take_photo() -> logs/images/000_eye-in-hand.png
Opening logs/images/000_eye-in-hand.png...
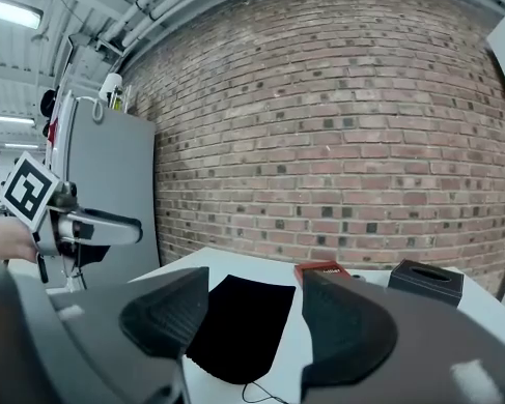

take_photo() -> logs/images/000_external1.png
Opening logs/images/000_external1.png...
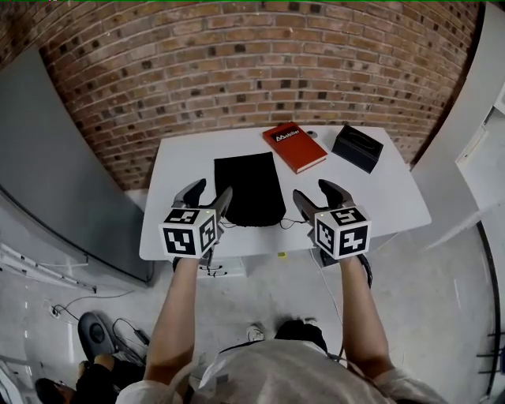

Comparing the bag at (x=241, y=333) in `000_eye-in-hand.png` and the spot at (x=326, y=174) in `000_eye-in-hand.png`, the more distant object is the spot at (x=326, y=174) in `000_eye-in-hand.png`.
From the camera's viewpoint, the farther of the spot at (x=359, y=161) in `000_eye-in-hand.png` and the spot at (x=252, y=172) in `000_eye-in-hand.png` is the spot at (x=252, y=172) in `000_eye-in-hand.png`.
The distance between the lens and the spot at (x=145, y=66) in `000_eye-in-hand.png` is 998mm.
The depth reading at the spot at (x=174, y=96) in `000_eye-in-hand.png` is 848mm.
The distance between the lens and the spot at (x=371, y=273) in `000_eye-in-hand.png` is 492mm.
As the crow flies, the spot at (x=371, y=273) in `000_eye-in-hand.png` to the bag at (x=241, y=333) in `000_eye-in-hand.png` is 522mm.
